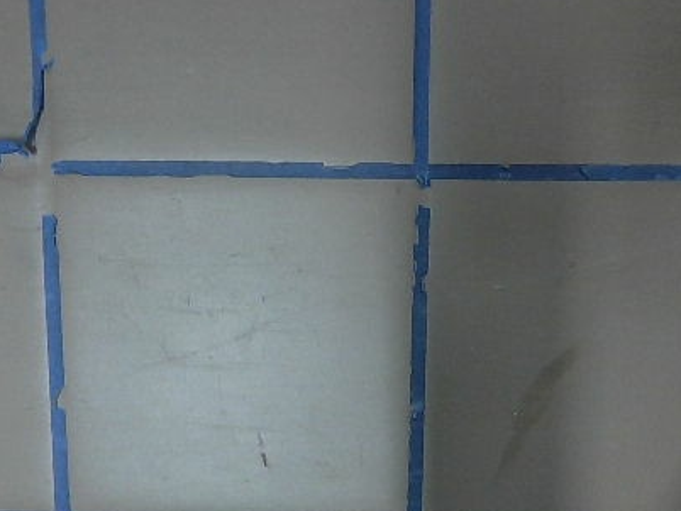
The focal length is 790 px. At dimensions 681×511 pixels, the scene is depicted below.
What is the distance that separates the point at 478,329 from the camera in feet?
1.687

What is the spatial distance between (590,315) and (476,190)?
11.2 centimetres

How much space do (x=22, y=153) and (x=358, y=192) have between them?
21.4 centimetres

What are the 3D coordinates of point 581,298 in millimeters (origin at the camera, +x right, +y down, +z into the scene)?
(158, 28, 510)

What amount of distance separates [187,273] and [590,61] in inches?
11.38

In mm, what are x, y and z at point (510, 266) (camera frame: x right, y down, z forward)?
(111, 7, 509)

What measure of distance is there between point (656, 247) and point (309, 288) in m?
0.226

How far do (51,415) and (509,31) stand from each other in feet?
1.277

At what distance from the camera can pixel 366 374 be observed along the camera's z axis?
51.9 cm

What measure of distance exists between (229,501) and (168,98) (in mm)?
271

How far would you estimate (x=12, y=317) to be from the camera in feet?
1.707

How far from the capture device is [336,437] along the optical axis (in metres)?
0.524

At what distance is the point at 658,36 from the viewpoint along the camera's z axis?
0.492 metres

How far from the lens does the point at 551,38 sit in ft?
1.620

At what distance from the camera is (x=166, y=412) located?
0.525 metres

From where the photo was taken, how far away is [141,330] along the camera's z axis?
0.520 m

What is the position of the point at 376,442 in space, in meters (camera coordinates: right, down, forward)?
(0.025, 0.126, 0.524)

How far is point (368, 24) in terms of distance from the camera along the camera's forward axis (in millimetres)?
496
